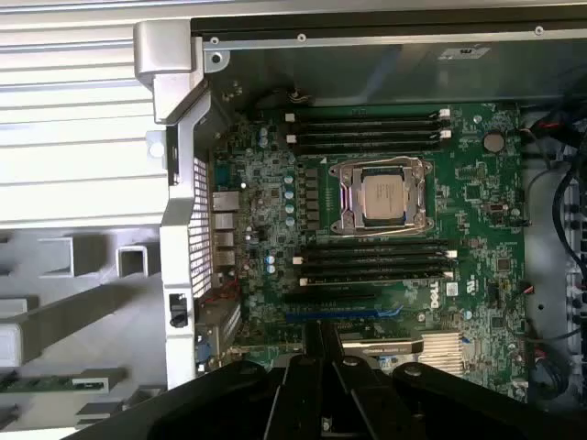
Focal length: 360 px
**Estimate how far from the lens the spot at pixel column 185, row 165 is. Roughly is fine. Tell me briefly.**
I'd say 22 centimetres.

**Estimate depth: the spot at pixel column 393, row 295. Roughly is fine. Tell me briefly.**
Depth: 36 centimetres.

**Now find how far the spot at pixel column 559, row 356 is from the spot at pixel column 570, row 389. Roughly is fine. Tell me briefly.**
My estimate is 3 centimetres.

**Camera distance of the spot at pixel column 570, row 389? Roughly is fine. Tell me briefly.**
About 36 centimetres.

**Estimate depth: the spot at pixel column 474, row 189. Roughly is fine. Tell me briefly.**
I'd say 35 centimetres.

